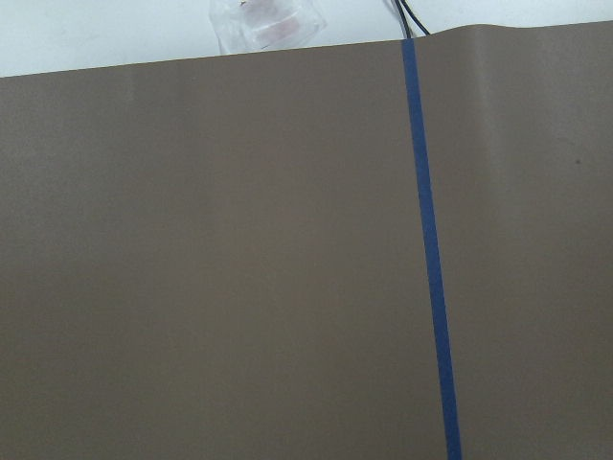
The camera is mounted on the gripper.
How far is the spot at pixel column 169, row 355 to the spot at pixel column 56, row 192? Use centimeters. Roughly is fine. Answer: 16
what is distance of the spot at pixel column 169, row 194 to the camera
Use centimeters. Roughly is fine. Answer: 36
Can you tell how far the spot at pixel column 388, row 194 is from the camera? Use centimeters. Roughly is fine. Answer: 35
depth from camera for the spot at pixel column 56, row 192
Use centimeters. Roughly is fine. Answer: 36
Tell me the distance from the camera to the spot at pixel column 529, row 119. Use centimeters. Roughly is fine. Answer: 35
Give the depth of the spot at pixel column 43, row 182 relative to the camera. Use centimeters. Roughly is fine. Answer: 36
